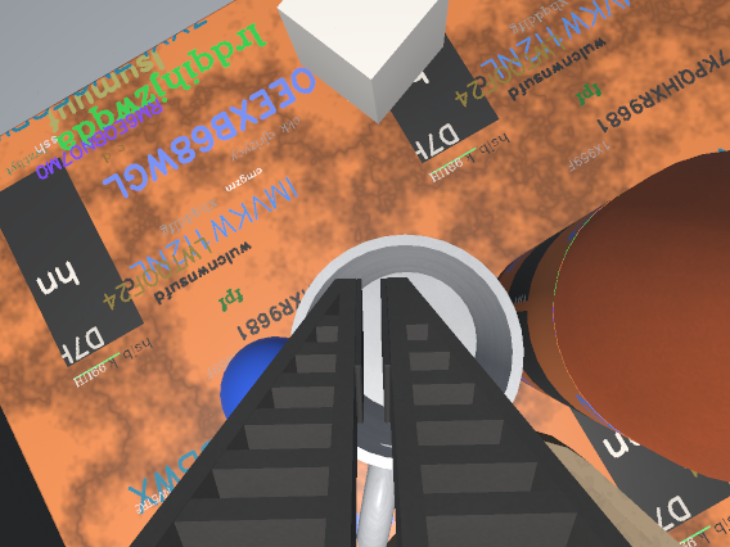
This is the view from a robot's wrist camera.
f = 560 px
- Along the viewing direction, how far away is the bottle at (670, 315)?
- 8.9 centimetres, roughly.
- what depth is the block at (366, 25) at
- It's about 21.1 centimetres away.
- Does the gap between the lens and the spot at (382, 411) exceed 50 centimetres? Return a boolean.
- False
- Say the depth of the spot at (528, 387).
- Roughly 24.0 centimetres.
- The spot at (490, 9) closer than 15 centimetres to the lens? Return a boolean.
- False
